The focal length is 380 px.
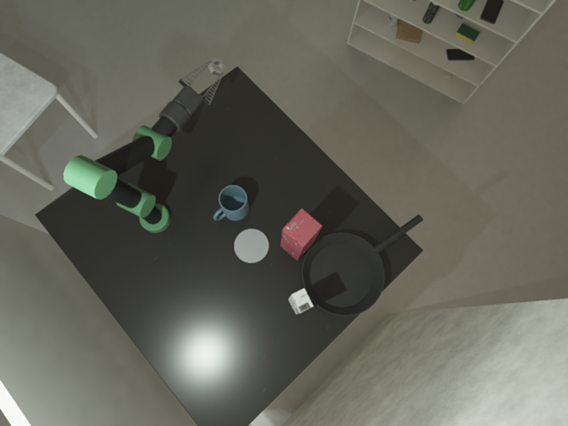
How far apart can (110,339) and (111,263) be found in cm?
21.7

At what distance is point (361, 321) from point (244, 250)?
3.567ft

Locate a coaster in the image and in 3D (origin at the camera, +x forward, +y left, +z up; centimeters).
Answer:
(251, 246), at (115.5, 9.7, -10.0)

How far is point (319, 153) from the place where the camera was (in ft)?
4.108

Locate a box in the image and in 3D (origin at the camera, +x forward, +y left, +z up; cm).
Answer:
(299, 234), at (94.9, -4.0, -5.4)

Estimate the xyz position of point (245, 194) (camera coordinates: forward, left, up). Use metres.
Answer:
(1.108, 0.112, 0.052)

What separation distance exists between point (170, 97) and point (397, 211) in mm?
1506

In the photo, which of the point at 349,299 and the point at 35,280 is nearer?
the point at 35,280

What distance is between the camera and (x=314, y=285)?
1.129 meters

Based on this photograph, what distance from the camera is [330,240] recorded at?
1146mm

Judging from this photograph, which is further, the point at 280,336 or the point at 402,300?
the point at 402,300

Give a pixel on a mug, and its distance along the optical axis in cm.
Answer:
[232, 202], 119.1 cm

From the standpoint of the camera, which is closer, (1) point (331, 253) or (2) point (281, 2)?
(1) point (331, 253)

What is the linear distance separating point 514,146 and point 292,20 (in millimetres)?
1598

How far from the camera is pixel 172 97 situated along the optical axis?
2.319m

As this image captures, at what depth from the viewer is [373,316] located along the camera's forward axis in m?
2.001

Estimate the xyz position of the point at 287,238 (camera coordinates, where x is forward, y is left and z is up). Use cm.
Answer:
(99.8, -0.8, -6.6)

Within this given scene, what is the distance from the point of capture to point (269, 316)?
110.4 centimetres

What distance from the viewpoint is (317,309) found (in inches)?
43.85

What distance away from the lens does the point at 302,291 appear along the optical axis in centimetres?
93.3

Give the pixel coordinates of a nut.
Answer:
[219, 64]
